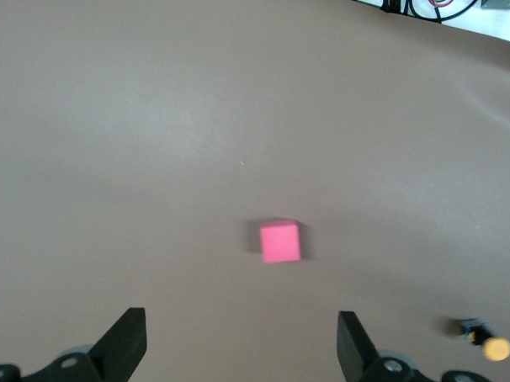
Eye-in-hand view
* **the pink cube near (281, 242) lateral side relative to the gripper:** right
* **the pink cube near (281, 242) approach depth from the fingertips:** 37 cm
